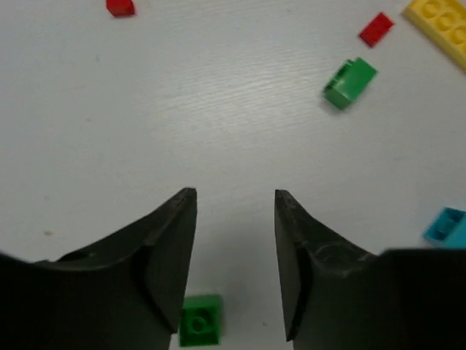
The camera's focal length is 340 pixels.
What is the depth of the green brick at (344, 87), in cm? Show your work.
True span ≈ 3.9 cm
Edge pixels: (332, 103), (365, 61)
Apparent span = √((365 − 332)² + (103 − 61)²) = 53 px
Depth = focal length × true span / apparent span = 340 × 3.9 / 53 = 25.0 cm
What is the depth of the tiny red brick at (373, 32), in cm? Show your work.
True span ≈ 2.6 cm
Edge pixels: (364, 42), (388, 18)
Apparent span = √((388 − 364)² + (42 − 18)²) = 34 px
Depth = focal length × true span / apparent span = 340 × 2.6 / 34 = 26.0 cm
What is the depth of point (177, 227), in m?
0.11
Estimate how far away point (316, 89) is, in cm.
28.1
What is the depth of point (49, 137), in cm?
28.3
